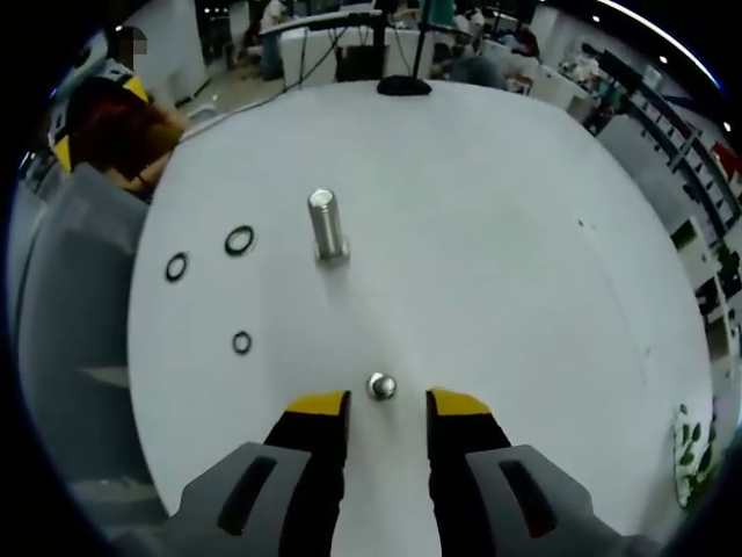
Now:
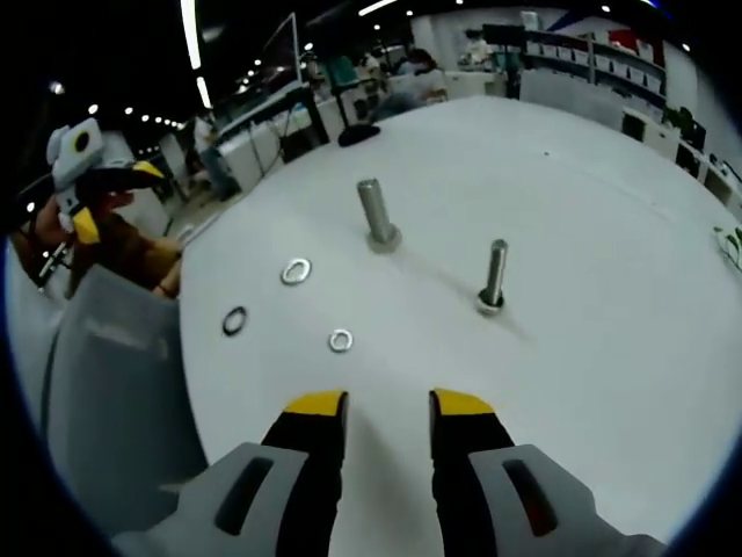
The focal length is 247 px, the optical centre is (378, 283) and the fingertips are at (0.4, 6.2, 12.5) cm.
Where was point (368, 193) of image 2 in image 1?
[320, 213]
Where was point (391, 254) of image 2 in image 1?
[331, 270]
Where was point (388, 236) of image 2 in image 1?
[335, 252]
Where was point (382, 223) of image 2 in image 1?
[330, 238]
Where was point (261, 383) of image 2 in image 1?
[178, 345]
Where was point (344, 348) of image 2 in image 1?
[244, 349]
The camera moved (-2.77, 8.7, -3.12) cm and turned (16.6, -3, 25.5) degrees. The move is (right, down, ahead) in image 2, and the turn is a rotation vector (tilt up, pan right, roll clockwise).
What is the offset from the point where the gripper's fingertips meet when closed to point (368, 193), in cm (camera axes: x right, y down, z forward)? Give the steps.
Match in image 1: (320, 213)
Lens distortion: small
Corrected for the turn = (320, 213) rotated by (-16.6, 3, -25.5) degrees = (326, 312)
Disparity in y = 312 - 193 = 119 px
Pixels from centre = 312 - 283 = 29 px
Depth = (focal length * move down - pixels from centre * move ahead) / disparity = (247 * 8.7 - 29 * (-3.12)) / 119 = (2148.9 - (-90.48)) / 119 = 2239.38 / 119 = 18.8 cm
Right of the camera ~ -0.9 cm
Down from the camera ~ -7.2 cm
From the fingertips = (right, down, depth) - fingertips = (-0.9, -7.2, 18.8) - (0.4, 6.2, 12.5) = (-1.3, -13.4, 6.3) cm
Would the fingertips close on that exact spot? no
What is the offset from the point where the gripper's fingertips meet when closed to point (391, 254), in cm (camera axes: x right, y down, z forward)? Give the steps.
Match in image 1: (331, 270)
Lens distortion: small
Corrected for the turn = (331, 270) rotated by (-16.6, 3, -25.5) degrees = (357, 360)
Disparity in y = 360 - 254 = 106 px
Pixels from centre = 360 - 283 = 77 px
Depth = (focal length * move down - pixels from centre * move ahead) / disparity = (247 * 8.7 - 77 * (-3.12)) / 106 = (2148.9 - (-240.24)) / 106 = 2389.14 / 106 = 22.5 cm
Right of the camera = (x - centre x) * depth / focal length = (391 - 378) * 22.5 / 247 = 1.2 cm
Down from the camera = (y - centre y) * depth / focal length = (254 - 283) * 22.5 / 247 = -2.6 cm
From the fingertips = (right, down, depth) - fingertips = (1.2, -2.6, 22.5) - (0.4, 6.2, 12.5) = (0.8, -8.8, 10.0) cm
Would the fingertips close on that exact spot? no
